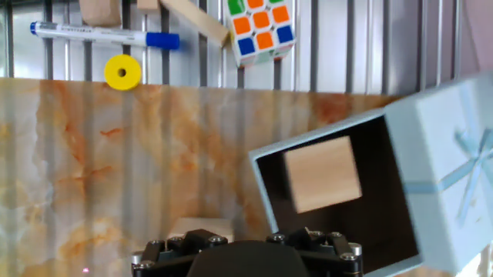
The block at (322, 172): how wide? Report lengths in metres. Return JSON.
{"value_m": 0.063}
What's the distance to the box at (418, 157) from the camera position? Report lengths in metres. Return JSON.
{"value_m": 0.297}
How far is the box at (418, 157) to the block at (322, 172)? Report lengths in metres. Return JSON.
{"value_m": 0.082}
